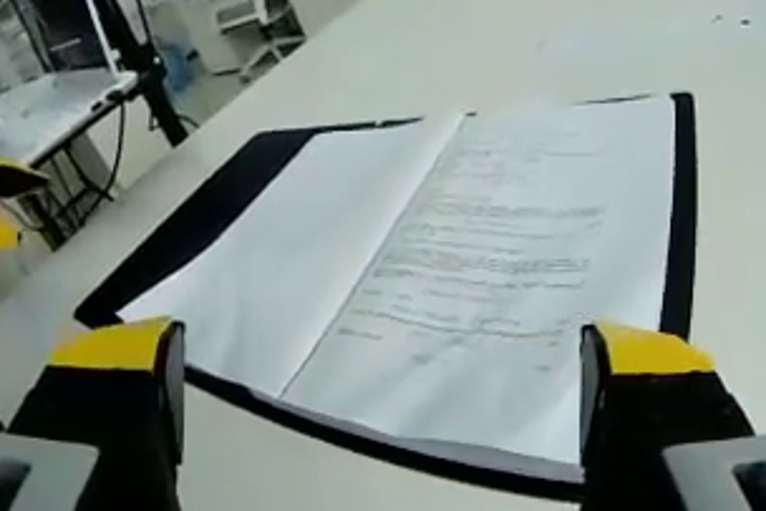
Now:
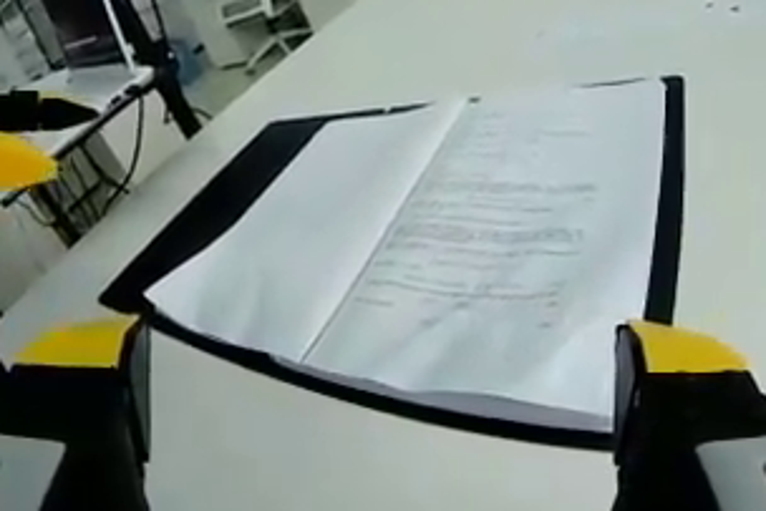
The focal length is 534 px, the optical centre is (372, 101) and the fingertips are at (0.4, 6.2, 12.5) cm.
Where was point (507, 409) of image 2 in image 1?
[503, 460]
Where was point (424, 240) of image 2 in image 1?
[414, 268]
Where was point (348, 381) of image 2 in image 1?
[331, 421]
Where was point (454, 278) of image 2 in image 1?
[447, 311]
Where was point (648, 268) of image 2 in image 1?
[660, 301]
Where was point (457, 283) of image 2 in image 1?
[450, 316]
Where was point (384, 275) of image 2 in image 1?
[371, 305]
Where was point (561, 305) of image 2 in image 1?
[564, 345]
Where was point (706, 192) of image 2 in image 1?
[719, 217]
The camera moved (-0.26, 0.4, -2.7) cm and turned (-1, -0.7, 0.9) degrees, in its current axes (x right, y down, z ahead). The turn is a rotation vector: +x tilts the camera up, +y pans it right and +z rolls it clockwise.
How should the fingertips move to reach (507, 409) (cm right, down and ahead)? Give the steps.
Match in image 1: (503, 460)
Lens distortion: too large to triangulate
Estimated depth: about 21.5 cm
Right of the camera: about 6.3 cm
Down from the camera: about 14.4 cm
Offset = (right, down, depth) - fingertips = (6.3, 14.4, 21.5) - (0.4, 6.2, 12.5) = (5.9, 8.2, 9.0) cm
Would the fingertips close on that exact spot? no
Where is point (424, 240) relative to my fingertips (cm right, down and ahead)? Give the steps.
Match in image 1: (414, 268)
Lens distortion: too large to triangulate
Estimated depth: about 35.0 cm
Right of the camera: about 3.5 cm
Down from the camera: about 9.3 cm
Offset = (right, down, depth) - fingertips = (3.5, 9.3, 35.0) - (0.4, 6.2, 12.5) = (3.1, 3.1, 22.5) cm
Would the fingertips close on that exact spot? no
